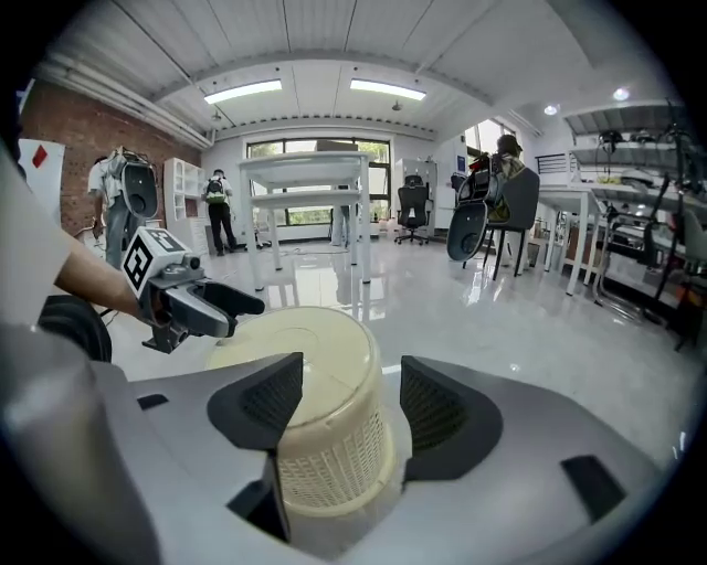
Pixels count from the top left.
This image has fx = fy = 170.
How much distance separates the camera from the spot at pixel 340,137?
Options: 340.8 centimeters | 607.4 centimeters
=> 340.8 centimeters
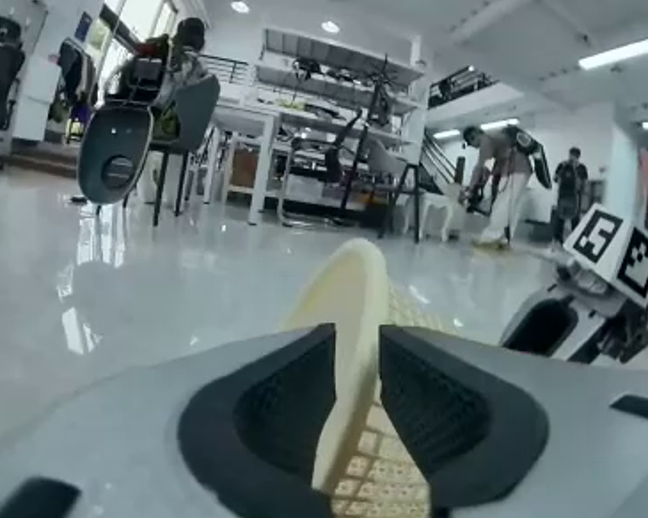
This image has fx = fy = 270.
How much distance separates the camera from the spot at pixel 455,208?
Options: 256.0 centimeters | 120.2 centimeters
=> 256.0 centimeters
